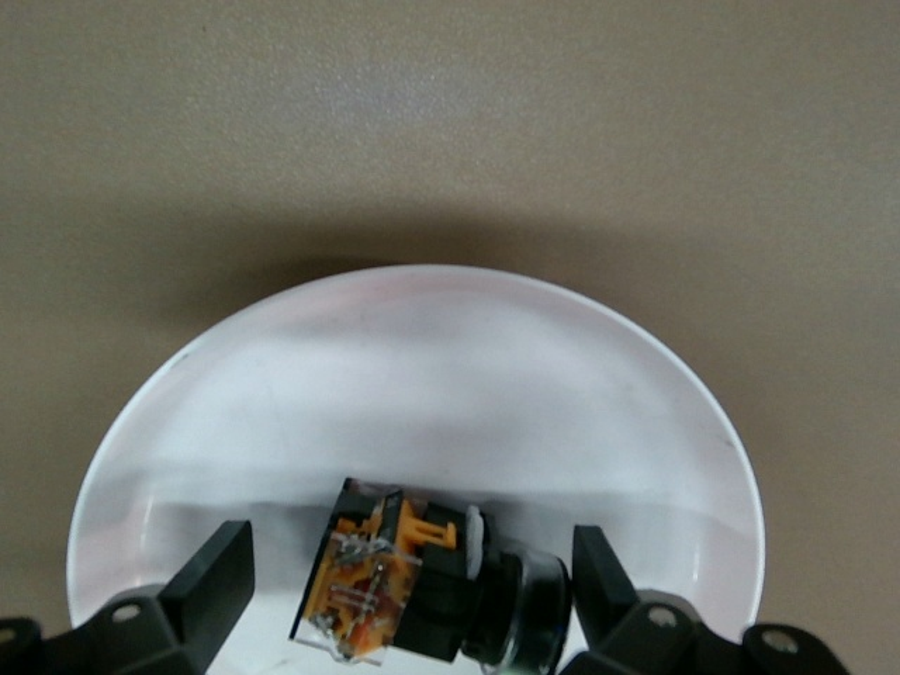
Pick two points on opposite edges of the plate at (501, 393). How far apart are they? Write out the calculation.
Real size ≈ 16.2 cm
Opposite edges: (79, 497), (737, 436)
Apparent size = √((737 - 79)² + (497 - 436)²) = 661 px
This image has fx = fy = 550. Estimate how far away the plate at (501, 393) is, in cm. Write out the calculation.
Distance from the camera = focal length · real size / apparent size = 550 · 16.2 / 661 = 13.5 cm
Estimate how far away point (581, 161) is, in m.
0.13
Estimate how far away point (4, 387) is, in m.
0.14
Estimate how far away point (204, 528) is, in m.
0.15
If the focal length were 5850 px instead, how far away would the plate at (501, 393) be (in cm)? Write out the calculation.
Distance from the camera = focal length · real size / apparent size = 5850 · 16.2 / 661 = 143.4 cm
